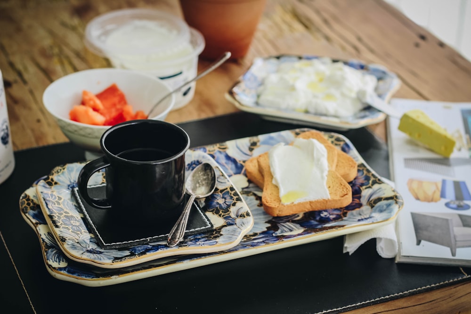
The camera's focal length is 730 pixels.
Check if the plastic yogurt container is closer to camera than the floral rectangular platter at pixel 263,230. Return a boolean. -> False
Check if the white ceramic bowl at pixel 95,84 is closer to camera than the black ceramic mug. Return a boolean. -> False
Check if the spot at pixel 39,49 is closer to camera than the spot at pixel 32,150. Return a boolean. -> False
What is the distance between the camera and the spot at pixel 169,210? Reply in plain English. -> The spot at pixel 169,210 has a depth from the camera of 64.0 cm.
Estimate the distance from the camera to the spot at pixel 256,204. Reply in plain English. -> From the viewpoint of this photo, the spot at pixel 256,204 is 70.4 cm away.
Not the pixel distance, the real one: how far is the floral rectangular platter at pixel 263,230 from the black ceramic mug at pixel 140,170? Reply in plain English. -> The distance separating the floral rectangular platter at pixel 263,230 and the black ceramic mug at pixel 140,170 is roughly 13.4 cm.
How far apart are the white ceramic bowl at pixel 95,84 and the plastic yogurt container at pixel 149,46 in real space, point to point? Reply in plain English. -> The straight-line distance between the white ceramic bowl at pixel 95,84 and the plastic yogurt container at pixel 149,46 is 11.8 cm.
